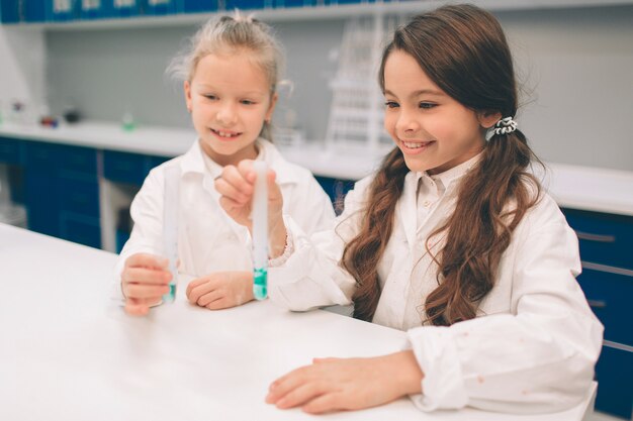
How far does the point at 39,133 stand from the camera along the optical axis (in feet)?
11.3

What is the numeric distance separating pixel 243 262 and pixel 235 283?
0.41 metres

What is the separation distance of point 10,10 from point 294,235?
3889 millimetres

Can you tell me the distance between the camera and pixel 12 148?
3611mm

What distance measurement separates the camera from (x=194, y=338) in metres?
0.90

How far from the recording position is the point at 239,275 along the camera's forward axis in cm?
106

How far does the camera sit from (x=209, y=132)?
4.59 ft

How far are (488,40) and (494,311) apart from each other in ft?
1.61

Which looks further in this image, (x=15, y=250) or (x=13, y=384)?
(x=15, y=250)

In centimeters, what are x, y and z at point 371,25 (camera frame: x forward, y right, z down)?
(288, 28, -94)

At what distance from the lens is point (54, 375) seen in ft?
2.59

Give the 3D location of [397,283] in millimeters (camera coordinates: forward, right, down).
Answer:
(1144, 165, 148)

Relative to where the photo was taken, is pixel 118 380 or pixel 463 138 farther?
pixel 463 138

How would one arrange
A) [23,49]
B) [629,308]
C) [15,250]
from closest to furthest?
[15,250]
[629,308]
[23,49]

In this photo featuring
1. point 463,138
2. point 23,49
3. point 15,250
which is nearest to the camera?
point 463,138

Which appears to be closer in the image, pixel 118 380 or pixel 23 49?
pixel 118 380

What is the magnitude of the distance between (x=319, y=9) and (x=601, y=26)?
1.27m

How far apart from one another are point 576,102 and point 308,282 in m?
1.94

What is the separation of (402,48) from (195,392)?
69 cm

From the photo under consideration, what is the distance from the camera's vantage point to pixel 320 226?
1.54 m

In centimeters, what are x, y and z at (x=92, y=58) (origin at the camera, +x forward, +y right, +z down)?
(414, -164, -112)

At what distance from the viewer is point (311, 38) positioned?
315 centimetres

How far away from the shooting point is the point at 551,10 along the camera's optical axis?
2.46 metres
